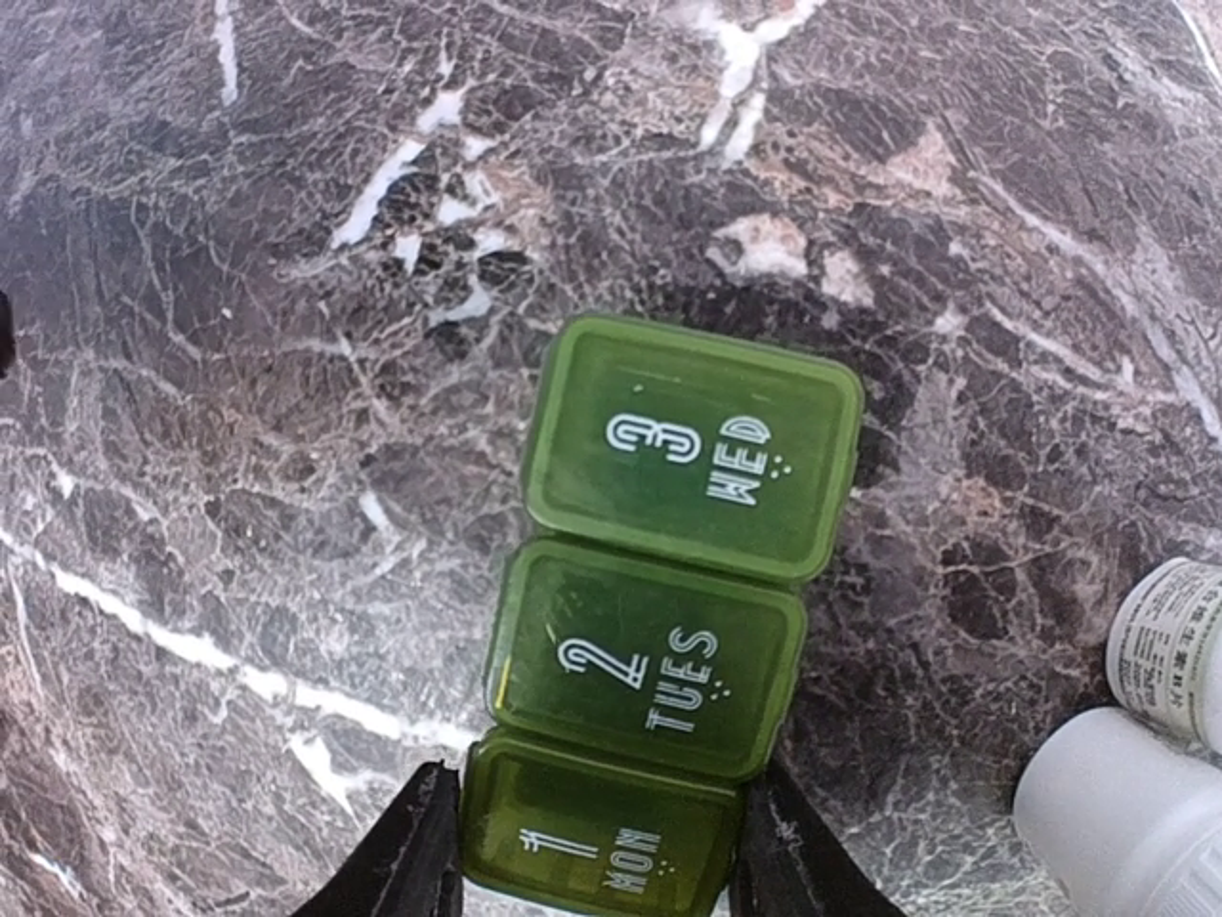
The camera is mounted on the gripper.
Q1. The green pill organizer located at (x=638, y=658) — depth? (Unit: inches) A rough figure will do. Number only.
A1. 3

